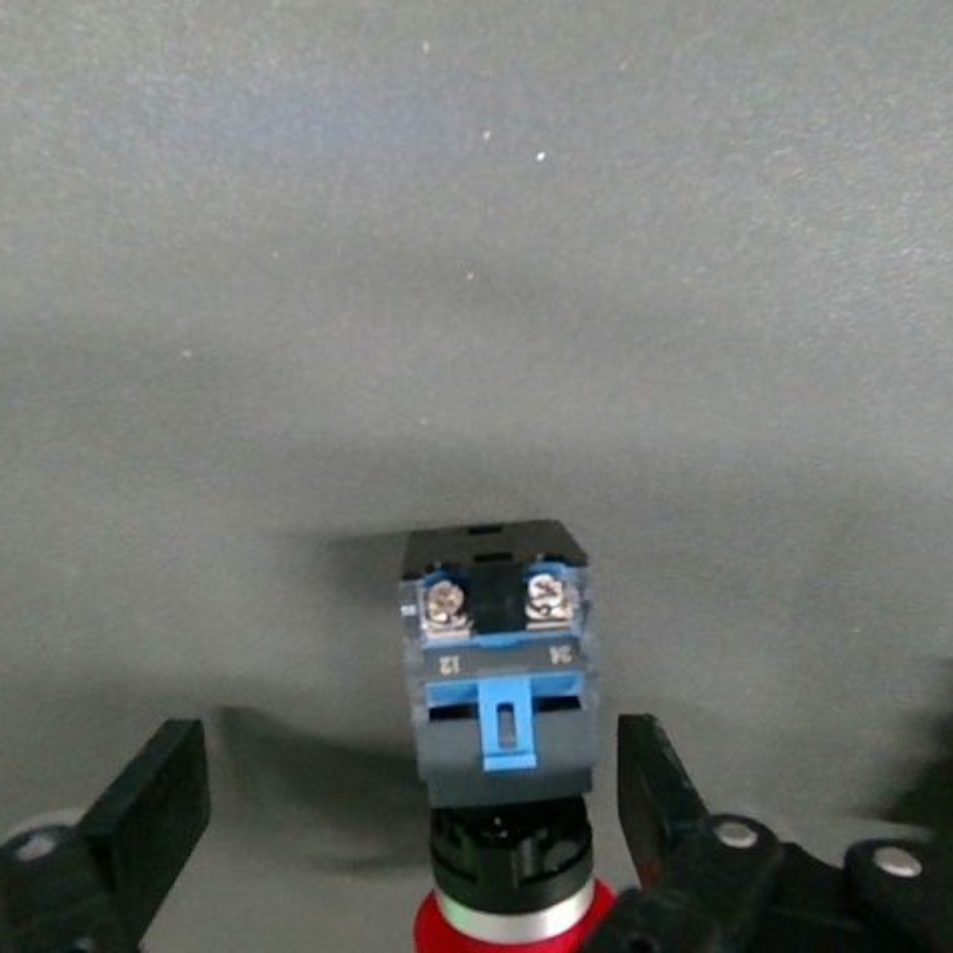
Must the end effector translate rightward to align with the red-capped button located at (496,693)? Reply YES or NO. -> YES
